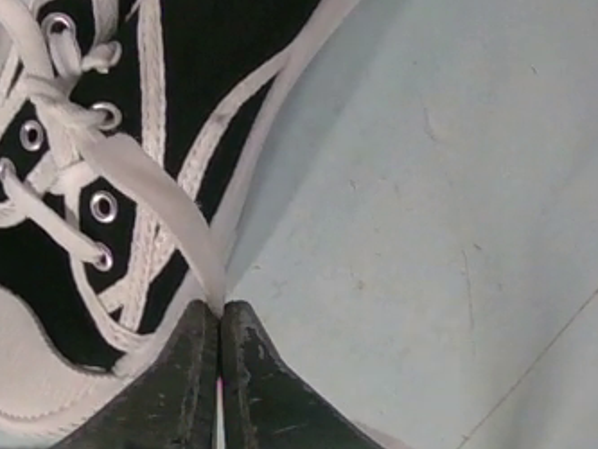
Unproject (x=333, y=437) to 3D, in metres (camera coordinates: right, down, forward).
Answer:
(0.003, 0.023, 0.083)

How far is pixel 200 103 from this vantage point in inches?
7.48

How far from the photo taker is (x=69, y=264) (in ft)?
0.735

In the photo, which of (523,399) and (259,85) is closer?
(259,85)

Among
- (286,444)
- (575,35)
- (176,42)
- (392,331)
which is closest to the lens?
(286,444)

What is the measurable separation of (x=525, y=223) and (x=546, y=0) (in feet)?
0.207

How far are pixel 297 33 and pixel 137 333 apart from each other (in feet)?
0.317

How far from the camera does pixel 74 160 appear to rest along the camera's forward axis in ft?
0.678

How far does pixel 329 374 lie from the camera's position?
252mm

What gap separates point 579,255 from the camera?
0.752ft

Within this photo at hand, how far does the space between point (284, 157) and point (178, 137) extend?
6.0 cm

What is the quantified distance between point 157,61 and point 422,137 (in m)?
0.089

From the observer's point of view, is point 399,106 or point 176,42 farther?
point 399,106

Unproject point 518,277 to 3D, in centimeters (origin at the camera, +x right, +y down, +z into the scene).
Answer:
(6.3, 1.6, 23.4)

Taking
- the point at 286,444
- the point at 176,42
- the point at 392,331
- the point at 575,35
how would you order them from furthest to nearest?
the point at 392,331 > the point at 575,35 > the point at 176,42 > the point at 286,444

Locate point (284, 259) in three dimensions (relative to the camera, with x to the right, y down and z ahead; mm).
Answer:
(-5, 11, 252)

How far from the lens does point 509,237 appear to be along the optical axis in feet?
0.766

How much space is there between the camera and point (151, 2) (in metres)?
0.183

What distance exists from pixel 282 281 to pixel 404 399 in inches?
2.10

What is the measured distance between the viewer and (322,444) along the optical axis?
0.081m

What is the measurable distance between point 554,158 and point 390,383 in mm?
84

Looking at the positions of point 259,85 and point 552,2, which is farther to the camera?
point 552,2

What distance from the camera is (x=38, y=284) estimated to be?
230 mm
